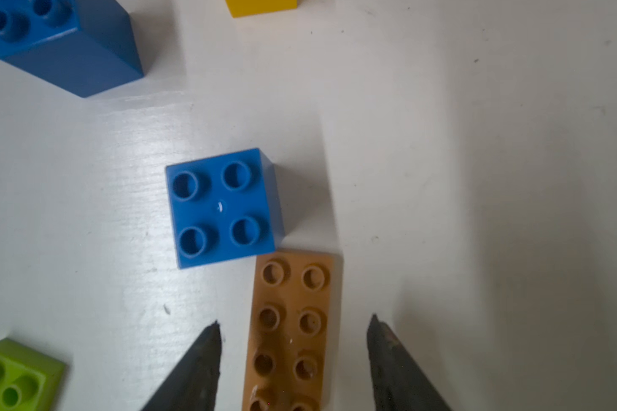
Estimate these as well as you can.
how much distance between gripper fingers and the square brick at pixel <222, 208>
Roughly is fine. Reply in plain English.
The gap is 2 inches.
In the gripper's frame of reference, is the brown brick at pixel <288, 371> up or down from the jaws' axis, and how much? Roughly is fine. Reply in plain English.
Move the gripper 1 inch down.
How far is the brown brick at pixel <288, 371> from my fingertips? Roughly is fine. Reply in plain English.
Around 1 inch, I'd say.
